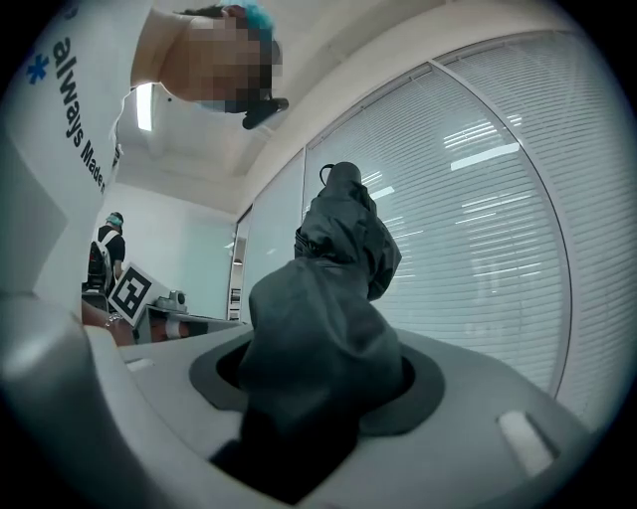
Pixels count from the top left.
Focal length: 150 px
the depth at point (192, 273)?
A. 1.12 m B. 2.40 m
B.
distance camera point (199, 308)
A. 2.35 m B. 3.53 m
A.
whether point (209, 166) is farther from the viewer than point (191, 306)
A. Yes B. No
A.
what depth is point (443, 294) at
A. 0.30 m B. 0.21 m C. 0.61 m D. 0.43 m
D.
